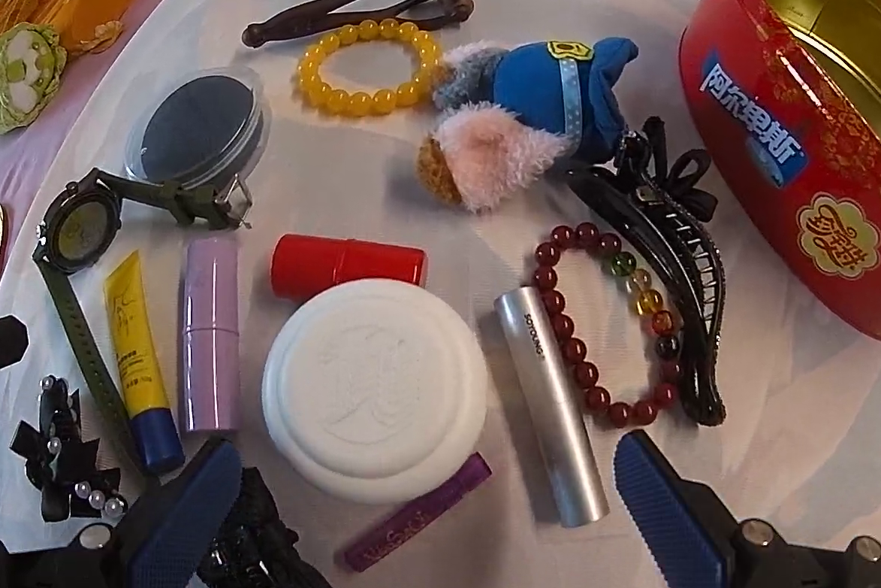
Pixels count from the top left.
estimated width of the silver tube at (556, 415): 1.7 centimeters
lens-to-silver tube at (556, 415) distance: 14.5 centimeters
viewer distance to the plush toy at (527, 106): 16.0 centimeters
